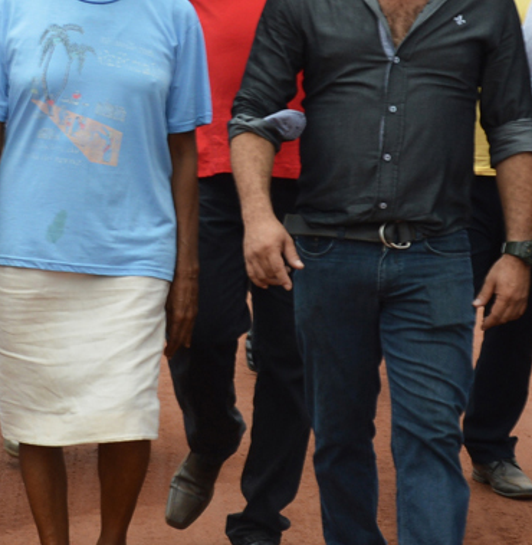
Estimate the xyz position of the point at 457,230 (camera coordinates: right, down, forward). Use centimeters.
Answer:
(55, -12, 412)

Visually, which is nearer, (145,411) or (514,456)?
(145,411)

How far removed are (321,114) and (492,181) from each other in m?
1.53

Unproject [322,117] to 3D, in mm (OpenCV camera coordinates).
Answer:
(162, -442, 4104)

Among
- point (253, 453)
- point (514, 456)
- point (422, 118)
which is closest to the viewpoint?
point (422, 118)

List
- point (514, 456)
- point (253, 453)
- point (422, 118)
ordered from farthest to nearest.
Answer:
point (514, 456), point (253, 453), point (422, 118)

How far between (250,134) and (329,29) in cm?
37

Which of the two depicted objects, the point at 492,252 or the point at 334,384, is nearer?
the point at 334,384

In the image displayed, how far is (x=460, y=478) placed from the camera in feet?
13.2

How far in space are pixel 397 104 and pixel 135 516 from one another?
83.5 inches

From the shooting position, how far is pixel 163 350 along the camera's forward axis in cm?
440

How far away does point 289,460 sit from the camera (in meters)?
4.74

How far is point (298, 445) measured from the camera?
4738 millimetres

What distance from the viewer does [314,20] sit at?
13.4ft

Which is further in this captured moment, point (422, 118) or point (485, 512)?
point (485, 512)

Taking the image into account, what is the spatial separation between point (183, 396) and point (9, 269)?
1045mm

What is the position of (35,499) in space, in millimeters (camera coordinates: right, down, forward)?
(-685, 674, 4323)

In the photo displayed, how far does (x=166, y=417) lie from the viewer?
664cm

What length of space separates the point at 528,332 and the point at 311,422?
148cm

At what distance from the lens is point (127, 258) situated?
4.18 metres

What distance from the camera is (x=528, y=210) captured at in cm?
406

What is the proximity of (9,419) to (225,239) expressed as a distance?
37.2 inches

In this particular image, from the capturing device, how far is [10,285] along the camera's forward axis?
4191mm
